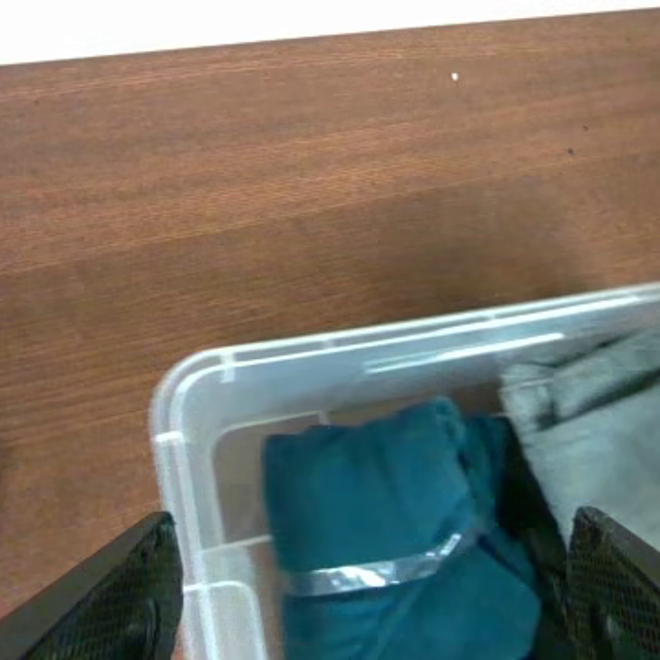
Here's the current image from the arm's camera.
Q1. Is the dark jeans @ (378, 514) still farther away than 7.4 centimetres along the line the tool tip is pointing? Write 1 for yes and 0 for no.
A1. 1

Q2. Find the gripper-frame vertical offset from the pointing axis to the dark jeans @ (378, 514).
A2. 13.6 centimetres down

